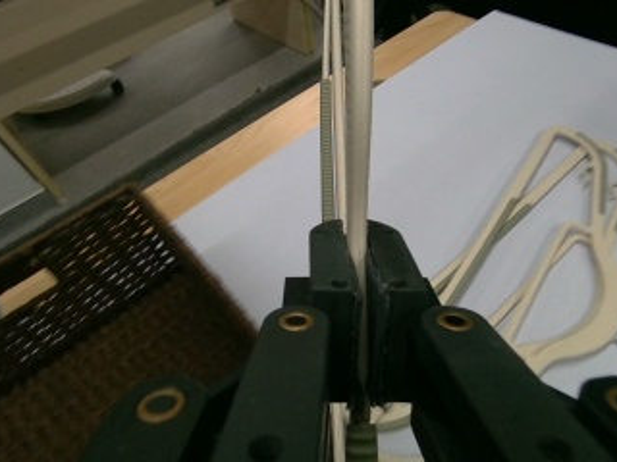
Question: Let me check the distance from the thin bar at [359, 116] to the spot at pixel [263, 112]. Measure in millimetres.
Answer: The distance is about 1582 millimetres.

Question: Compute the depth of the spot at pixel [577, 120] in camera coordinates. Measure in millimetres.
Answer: Estimated at 486 millimetres.

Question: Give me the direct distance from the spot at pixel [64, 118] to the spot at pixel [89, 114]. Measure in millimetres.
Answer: ~109 millimetres

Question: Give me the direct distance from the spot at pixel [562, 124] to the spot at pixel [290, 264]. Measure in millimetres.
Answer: Close to 359 millimetres.

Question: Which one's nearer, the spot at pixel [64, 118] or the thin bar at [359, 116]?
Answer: I'd say the thin bar at [359, 116].

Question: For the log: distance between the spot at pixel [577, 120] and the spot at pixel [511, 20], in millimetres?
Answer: I get 246 millimetres.

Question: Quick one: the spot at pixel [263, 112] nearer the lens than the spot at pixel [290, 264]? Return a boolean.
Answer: False

